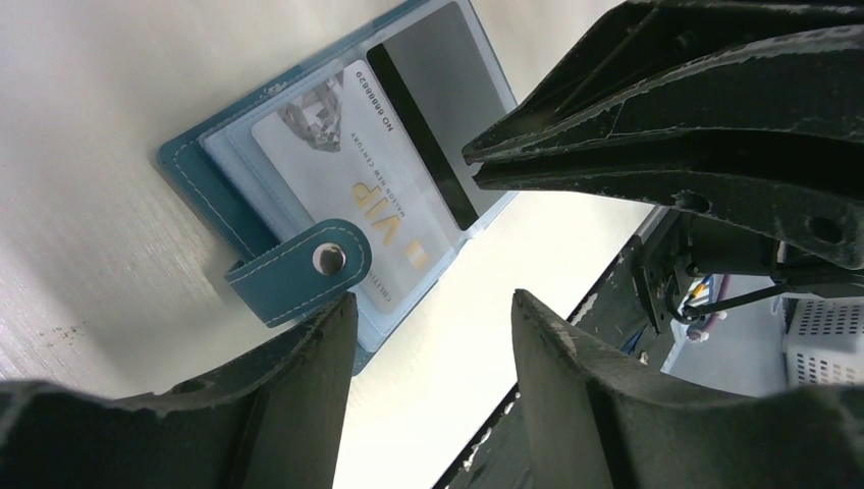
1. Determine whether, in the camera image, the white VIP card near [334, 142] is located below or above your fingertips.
above
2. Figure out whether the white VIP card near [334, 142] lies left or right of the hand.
left
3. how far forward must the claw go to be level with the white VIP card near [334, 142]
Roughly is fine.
0.05 m
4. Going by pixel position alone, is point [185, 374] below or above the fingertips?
below
